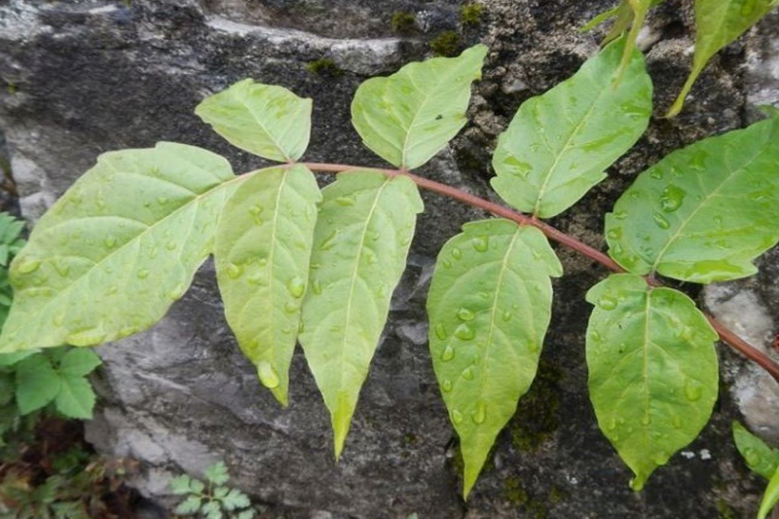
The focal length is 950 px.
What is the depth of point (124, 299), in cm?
29.0
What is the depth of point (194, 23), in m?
0.37
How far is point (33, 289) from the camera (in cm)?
28.7
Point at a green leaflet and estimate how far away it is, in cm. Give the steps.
Pixel: (354, 281)
Opposite edges: (337, 455), (376, 172)
Span in pixels = √((376 − 337)² + (455 − 172)²) = 286 px
Actual span ≈ 8.5 cm
Distance = focal length × actual span / span in pixels = 950 × 8.5 / 286 = 28.2 cm
